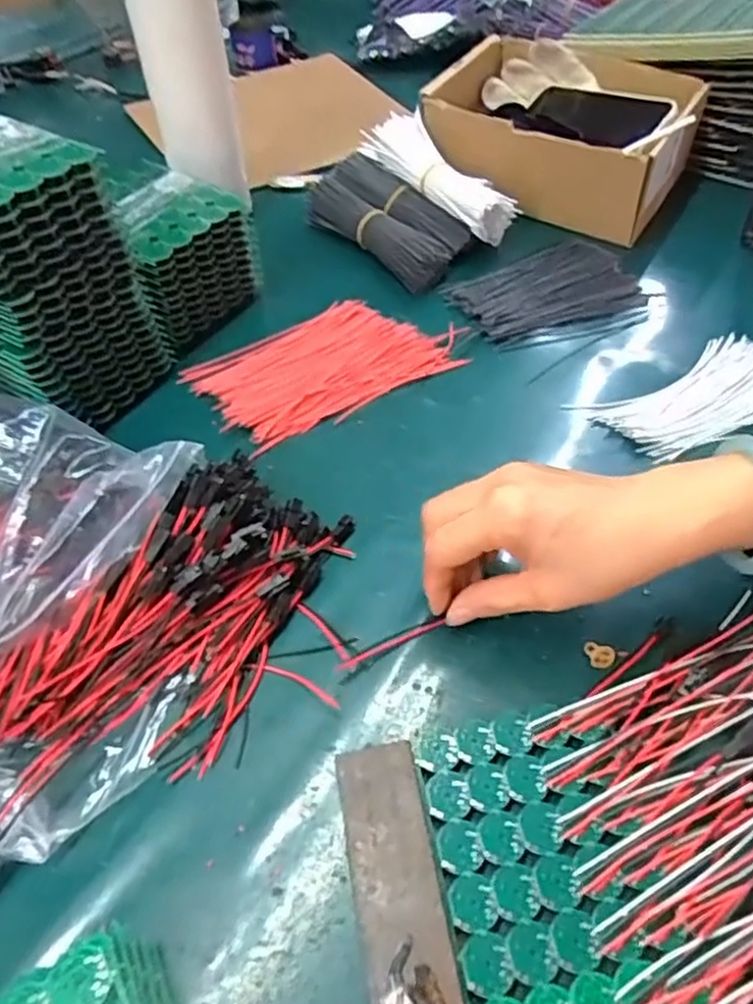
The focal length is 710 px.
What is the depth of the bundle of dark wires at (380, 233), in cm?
62.0
